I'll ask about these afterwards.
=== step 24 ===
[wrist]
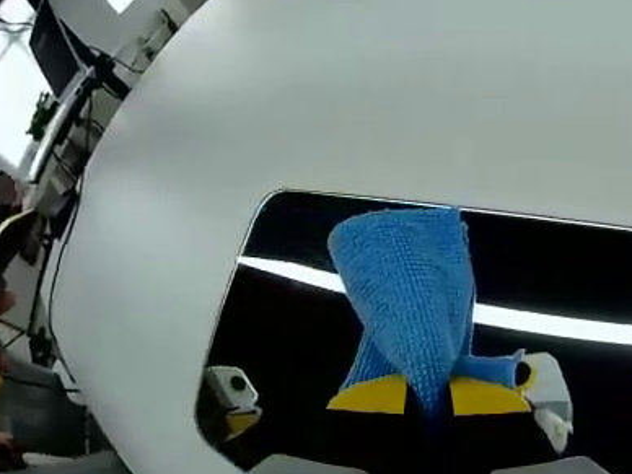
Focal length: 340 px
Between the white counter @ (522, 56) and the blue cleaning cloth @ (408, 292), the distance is 16.7cm.
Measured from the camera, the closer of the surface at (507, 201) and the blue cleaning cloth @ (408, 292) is the blue cleaning cloth @ (408, 292).
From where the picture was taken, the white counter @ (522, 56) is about 15.8cm away.
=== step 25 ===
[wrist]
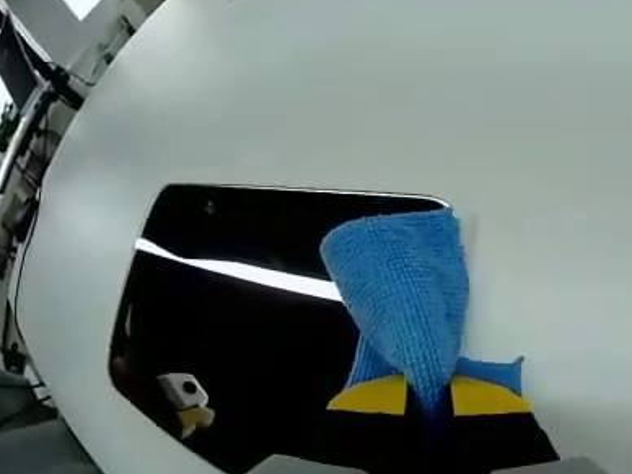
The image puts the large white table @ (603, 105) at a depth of 12.2cm.
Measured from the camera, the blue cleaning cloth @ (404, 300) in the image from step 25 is 9.9cm away.
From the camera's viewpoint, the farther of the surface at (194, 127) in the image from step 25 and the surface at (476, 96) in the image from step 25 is the surface at (194, 127) in the image from step 25.
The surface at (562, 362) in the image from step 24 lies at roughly 9.6cm from the camera.
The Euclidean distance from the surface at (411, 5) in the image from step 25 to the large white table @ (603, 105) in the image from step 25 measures 16.4cm.
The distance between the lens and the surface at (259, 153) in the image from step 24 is 23.6cm.
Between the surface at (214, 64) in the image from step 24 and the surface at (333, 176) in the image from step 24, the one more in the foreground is the surface at (333, 176) in the image from step 24.
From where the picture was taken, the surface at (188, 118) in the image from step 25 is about 27.5cm away.
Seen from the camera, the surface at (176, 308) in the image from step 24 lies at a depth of 22.4cm.
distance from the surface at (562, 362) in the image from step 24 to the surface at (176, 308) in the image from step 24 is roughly 22.7cm
